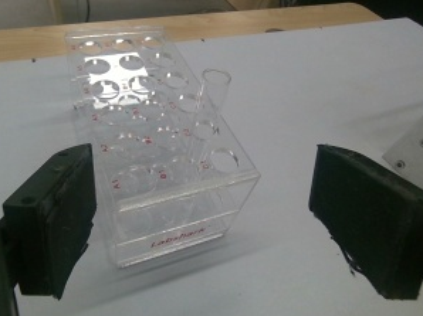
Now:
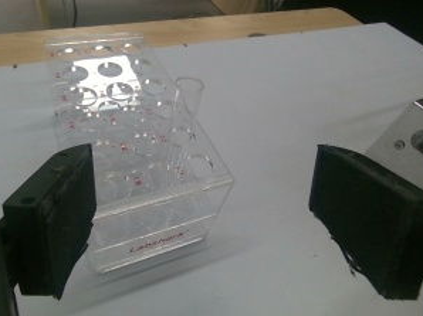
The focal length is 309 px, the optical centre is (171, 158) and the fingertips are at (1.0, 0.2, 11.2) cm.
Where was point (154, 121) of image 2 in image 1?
[176, 115]
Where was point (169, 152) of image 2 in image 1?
[193, 146]
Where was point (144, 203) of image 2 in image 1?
[167, 197]
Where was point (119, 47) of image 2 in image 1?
[140, 40]
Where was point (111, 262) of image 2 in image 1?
[132, 257]
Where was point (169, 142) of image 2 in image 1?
[193, 136]
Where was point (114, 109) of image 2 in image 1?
[135, 103]
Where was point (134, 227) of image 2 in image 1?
[155, 221]
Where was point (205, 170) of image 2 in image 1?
[229, 165]
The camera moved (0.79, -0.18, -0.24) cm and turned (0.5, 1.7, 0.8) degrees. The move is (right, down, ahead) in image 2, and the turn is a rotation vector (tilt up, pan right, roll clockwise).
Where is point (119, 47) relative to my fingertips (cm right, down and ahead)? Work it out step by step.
Same point in image 1: (140, 40)
Lens distortion: small
With the camera's turn undone = (140, 40) rotated by (-0.5, -1.7, -0.8) degrees = (129, 43)
Shift in x = 129 − 119 = 10 px
Pixels from centre = 129 − 171 = -42 px
Depth = (focal length × move right − pixels from centre × move ahead) / shift = (309 × 0.79 − (-42) × (-0.24)) / 10 = (244.11 − 10.08) / 10 = 234.03 / 10 = 23.4 cm
Right of the camera = (x − centre x) × depth / focal length = (119 − 171) × 23.4 / 309 = -3.9 cm
Down from the camera = (y − centre y) × depth / focal length = (47 − 158) × 23.4 / 309 = -8.4 cm
From the fingertips = (right, down, depth) − fingertips = (-3.9, -8.4, 23.4) − (1.0, 0.2, 11.2) = (-4.9, -8.6, 12.2) cm
Between the fingers? no
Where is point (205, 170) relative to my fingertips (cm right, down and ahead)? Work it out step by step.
Same point in image 1: (229, 165)
Lens distortion: small
With the camera's turn undone = (229, 165) rotated by (-0.5, -1.7, -0.8) degrees = (220, 167)
Shift in x = 220 − 205 = 15 px
Pixels from centre = 220 − 171 = 49 px
Depth = (focal length × move right − pixels from centre × move ahead) / shift = (309 × 0.79 − 49 × (-0.24)) / 15 = (244.11 − (-11.76)) / 15 = 255.87 / 15 = 17.1 cm
Right of the camera = (x − centre x) × depth / focal length = (205 − 171) × 17.1 / 309 = 1.9 cm
Down from the camera = (y − centre y) × depth / focal length = (170 − 158) × 17.1 / 309 = 0.7 cm
From the fingertips = (right, down, depth) − fingertips = (1.9, 0.7, 17.1) − (1.0, 0.2, 11.2) = (0.9, 0.5, 5.9) cm
Between the fingers? no
